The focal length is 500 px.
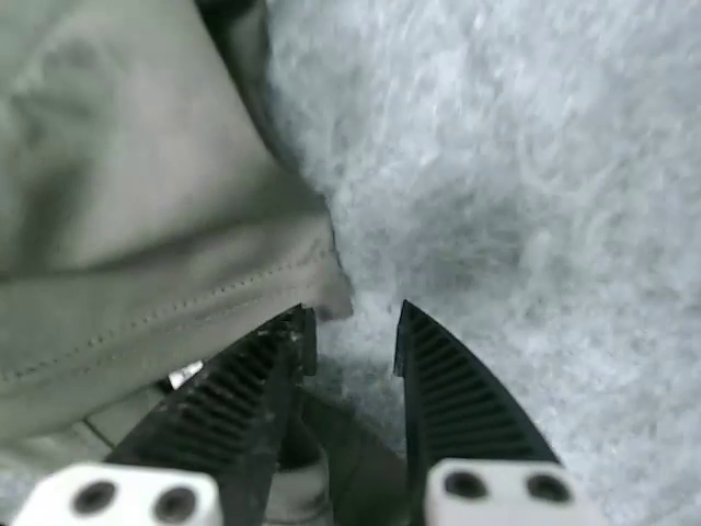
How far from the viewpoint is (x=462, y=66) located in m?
0.108

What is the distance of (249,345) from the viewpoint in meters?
0.113

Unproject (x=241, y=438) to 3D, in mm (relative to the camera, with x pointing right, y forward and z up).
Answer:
(-18, 88, -32)

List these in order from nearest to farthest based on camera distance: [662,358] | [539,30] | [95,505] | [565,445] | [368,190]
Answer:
[95,505] → [539,30] → [368,190] → [662,358] → [565,445]

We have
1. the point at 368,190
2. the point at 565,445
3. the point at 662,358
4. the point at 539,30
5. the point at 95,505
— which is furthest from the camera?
the point at 565,445

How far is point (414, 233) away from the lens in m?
0.130

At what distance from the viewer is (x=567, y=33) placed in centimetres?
10.4

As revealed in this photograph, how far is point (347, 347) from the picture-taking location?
152 millimetres

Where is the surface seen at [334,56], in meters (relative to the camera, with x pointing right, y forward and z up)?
(-0.002, 0.108, 0.043)

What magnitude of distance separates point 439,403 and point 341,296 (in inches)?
2.01

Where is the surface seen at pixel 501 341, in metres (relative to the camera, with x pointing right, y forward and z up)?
(0.046, 0.148, -0.025)

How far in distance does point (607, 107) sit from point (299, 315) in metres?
0.086

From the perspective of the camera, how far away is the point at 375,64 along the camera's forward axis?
108mm

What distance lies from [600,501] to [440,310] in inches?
4.41

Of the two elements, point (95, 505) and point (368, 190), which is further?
point (368, 190)

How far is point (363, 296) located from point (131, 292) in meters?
0.061

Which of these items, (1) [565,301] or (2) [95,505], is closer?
(2) [95,505]

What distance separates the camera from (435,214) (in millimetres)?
127

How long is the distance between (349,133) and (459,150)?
26mm

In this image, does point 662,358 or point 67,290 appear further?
point 662,358

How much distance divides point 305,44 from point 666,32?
75 millimetres

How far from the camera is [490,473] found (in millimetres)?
77

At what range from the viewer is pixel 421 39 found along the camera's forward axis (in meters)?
0.105
